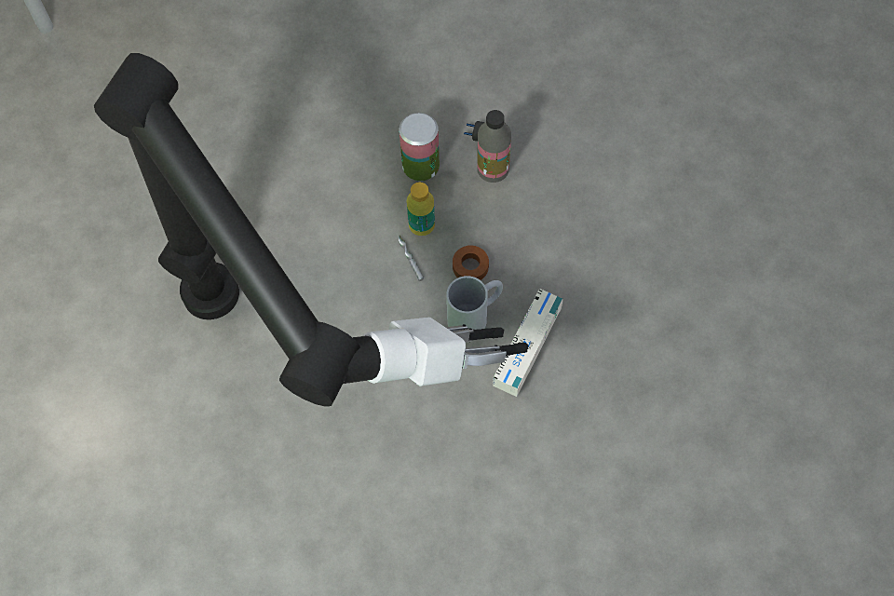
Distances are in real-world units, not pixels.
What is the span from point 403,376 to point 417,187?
0.526 meters

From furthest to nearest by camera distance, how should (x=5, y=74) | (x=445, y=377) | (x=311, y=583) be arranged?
(x=5, y=74)
(x=311, y=583)
(x=445, y=377)

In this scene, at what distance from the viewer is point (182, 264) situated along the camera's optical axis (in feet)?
5.806

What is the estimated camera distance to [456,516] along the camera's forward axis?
1790 mm

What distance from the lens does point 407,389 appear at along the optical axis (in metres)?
1.881

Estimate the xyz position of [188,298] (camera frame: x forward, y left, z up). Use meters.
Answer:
(1.919, 0.427, -0.001)

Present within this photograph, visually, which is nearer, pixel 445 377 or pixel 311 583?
pixel 445 377

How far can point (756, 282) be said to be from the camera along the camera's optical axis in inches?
77.01

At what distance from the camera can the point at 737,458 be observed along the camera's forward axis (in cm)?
182.4

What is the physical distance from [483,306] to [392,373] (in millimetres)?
416

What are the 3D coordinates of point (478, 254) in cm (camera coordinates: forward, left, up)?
(196.5, -5.3, 7.3)

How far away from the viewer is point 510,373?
1.850m

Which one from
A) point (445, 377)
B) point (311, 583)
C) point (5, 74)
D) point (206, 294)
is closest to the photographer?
point (445, 377)

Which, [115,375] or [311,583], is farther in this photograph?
[115,375]

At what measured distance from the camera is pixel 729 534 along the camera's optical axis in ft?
5.815

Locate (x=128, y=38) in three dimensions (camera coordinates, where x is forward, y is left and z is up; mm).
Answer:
(2196, 604, 491)

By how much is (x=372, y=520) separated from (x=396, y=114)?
752 millimetres

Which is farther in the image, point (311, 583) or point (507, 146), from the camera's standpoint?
point (507, 146)

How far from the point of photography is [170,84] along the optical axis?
1.426 meters

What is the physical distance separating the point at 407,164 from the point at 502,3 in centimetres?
42.9

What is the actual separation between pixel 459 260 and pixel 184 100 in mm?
611

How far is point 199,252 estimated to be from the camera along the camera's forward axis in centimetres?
177.9

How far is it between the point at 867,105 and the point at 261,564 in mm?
1335
